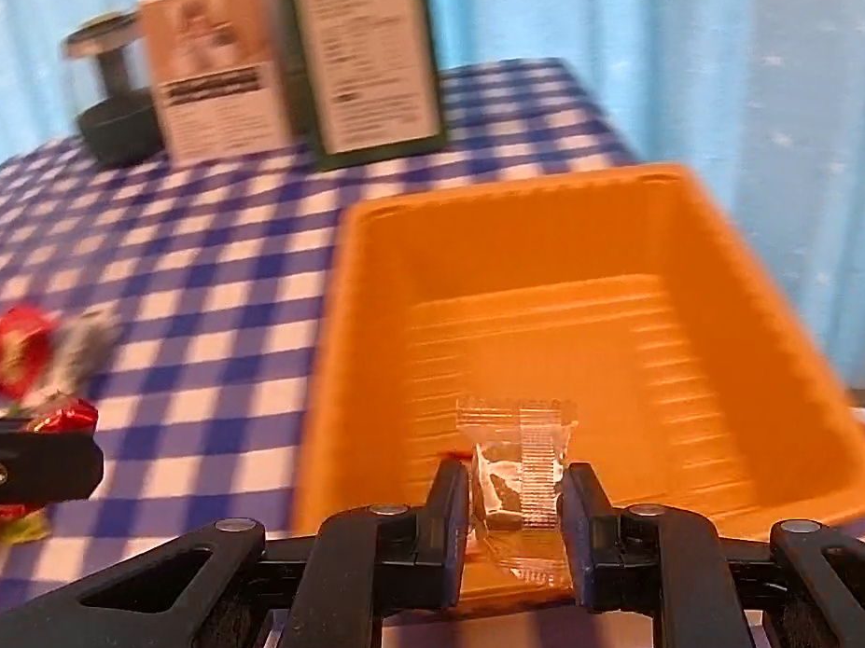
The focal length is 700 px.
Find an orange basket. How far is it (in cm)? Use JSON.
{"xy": [611, 292], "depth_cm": 43.3}
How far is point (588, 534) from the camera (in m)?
0.101
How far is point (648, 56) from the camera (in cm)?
88.0
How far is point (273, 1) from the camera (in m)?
0.611
